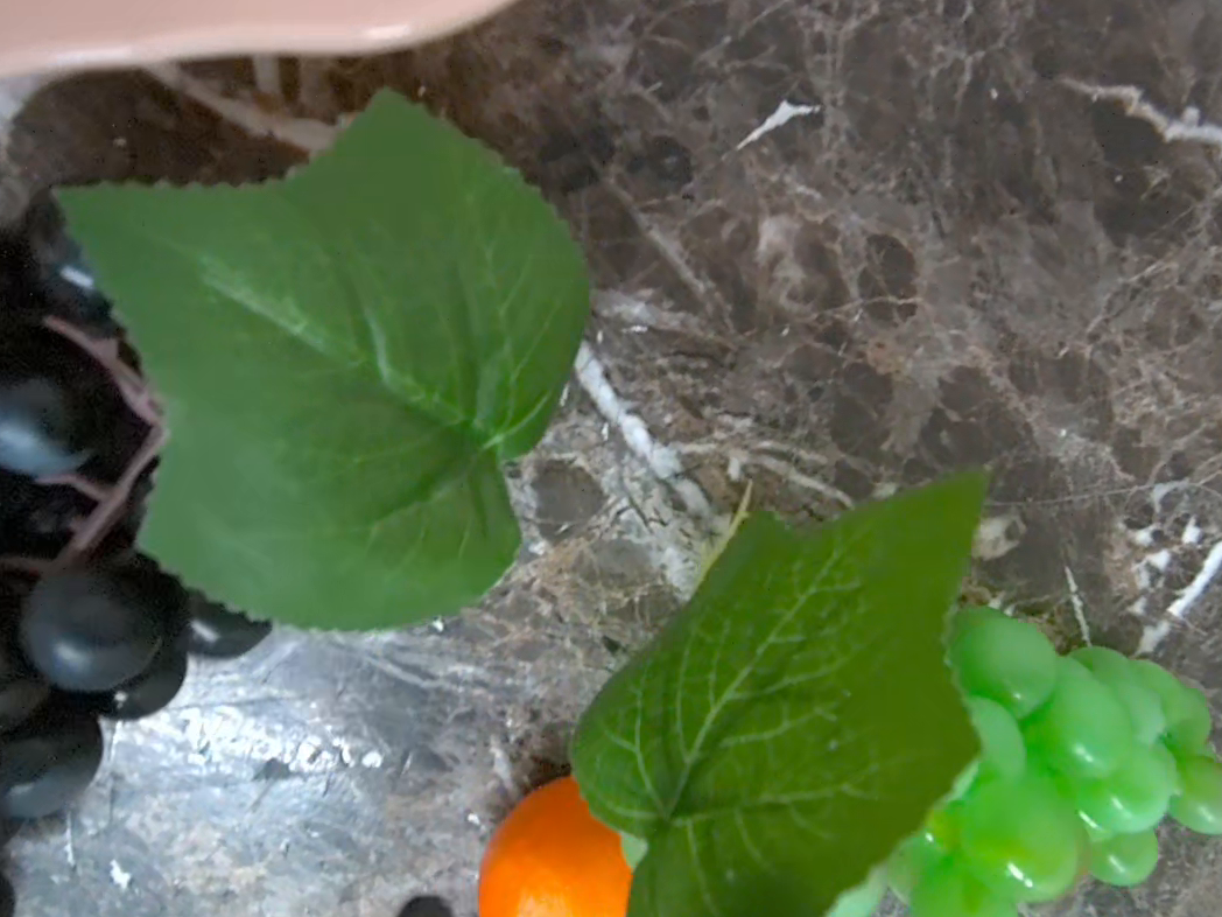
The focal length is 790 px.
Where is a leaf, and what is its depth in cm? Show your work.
Pixel: (355, 309)
Endpoints: (306, 167), (413, 621)
Size in pixels = √((413 - 306)² + (621 - 167)²) = 466 px
Physical size ≈ 6.7 cm
Distance = focal length · physical size / size in pixels = 790 · 6.7 / 466 = 11.4 cm
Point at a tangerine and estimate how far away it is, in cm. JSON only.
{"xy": [556, 874], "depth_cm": 16.4}
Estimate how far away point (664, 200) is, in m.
0.158
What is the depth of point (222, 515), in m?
0.112
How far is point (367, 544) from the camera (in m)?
0.123
